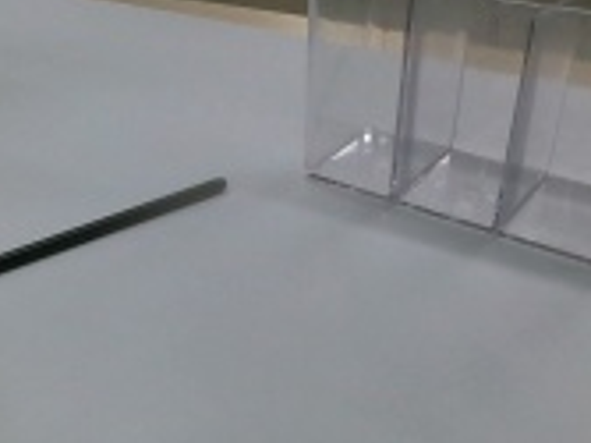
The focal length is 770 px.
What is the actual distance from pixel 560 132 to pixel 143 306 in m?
0.149

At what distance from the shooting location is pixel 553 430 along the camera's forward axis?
0.216 m

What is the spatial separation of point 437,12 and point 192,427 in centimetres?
16.0

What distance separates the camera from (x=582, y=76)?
25.5cm

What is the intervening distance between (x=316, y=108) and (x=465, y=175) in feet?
0.212

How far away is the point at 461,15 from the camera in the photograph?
0.267 meters

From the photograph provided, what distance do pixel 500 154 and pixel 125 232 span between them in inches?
5.52

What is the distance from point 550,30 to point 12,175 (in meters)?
0.224

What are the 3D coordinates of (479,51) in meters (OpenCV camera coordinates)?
(0.060, -0.056, 0.269)

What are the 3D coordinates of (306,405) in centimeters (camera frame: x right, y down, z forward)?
(0.2, 5.2, 22.0)

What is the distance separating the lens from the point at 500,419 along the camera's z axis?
0.717 feet

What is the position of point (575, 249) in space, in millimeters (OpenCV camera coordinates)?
(95, 10, 284)

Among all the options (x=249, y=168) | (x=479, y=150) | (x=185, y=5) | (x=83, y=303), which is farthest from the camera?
(x=185, y=5)

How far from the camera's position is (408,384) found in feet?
0.751

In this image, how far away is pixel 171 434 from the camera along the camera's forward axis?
0.209 m

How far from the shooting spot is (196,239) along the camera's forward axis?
0.959 feet

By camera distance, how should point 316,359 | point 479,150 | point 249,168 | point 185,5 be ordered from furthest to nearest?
point 185,5, point 249,168, point 479,150, point 316,359

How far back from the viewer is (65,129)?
1.233ft

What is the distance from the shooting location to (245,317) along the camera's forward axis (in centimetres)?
25.3

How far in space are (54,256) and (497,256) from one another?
16.1 cm

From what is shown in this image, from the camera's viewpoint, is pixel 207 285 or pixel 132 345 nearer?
pixel 132 345
